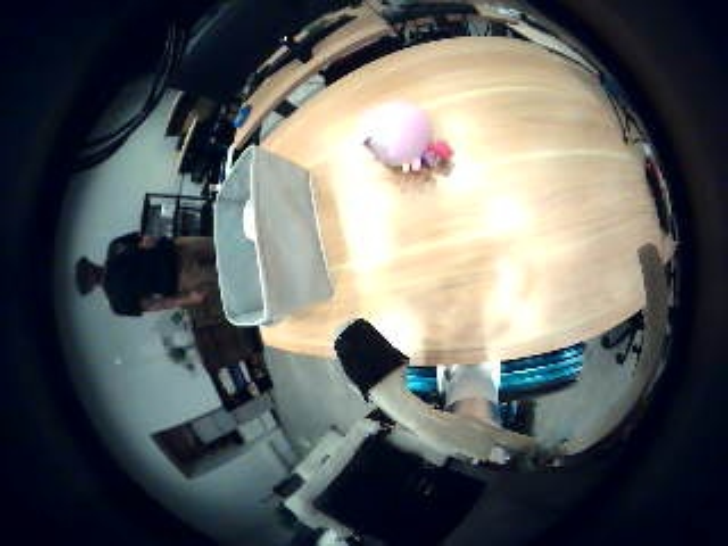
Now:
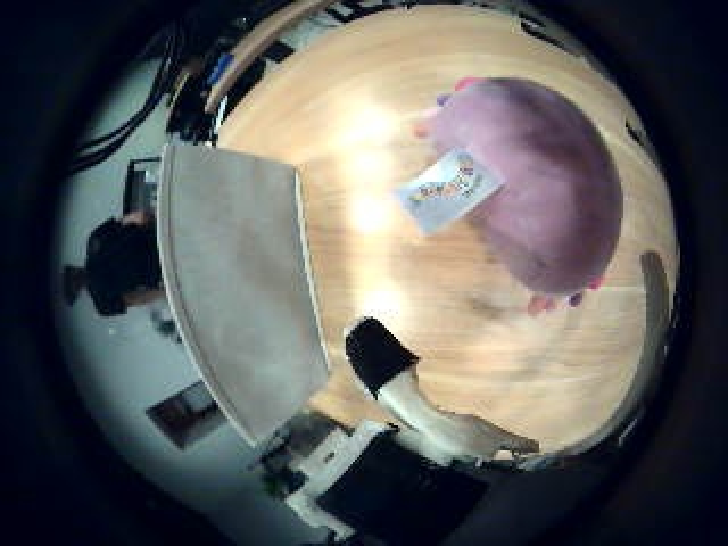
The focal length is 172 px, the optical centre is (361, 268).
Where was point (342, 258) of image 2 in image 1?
[333, 203]
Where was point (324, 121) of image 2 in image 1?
[320, 146]
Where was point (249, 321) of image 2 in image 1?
[284, 223]
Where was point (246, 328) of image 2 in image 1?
[283, 225]
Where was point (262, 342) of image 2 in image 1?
[289, 237]
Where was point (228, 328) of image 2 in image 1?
[274, 220]
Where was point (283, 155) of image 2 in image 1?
[299, 166]
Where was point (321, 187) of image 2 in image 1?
[321, 174]
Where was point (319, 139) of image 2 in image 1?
[319, 154]
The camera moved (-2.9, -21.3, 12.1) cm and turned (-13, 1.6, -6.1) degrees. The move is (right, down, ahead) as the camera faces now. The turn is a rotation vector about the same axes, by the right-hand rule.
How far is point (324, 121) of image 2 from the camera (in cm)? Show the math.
Same point in image 1: (320, 146)
Lens distortion: too large to triangulate
Depth by eye ≈ 16.6 cm
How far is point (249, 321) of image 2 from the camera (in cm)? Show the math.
Same point in image 1: (284, 223)
Lens distortion: too large to triangulate
Depth by eye ≈ 14.3 cm
